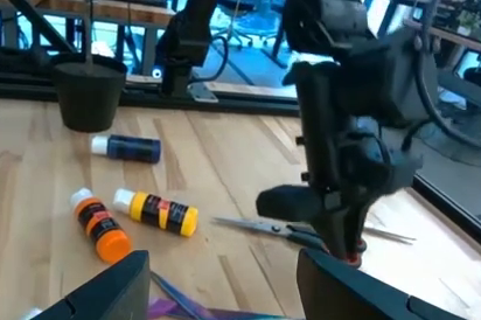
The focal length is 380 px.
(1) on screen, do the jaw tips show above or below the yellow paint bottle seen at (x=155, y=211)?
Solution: below
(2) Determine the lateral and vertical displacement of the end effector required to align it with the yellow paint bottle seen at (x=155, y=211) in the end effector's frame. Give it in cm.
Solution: 5.9 to the left, 10.4 down
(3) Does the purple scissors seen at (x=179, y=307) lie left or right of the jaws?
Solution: left
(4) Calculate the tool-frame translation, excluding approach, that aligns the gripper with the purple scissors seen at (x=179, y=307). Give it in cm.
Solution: 2.9 to the left, 16.0 down
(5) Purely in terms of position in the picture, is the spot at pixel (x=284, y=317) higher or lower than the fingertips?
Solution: lower
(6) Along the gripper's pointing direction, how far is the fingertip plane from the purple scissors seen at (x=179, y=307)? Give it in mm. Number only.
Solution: 207
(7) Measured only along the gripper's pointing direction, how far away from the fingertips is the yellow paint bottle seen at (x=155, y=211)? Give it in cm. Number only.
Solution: 31.0
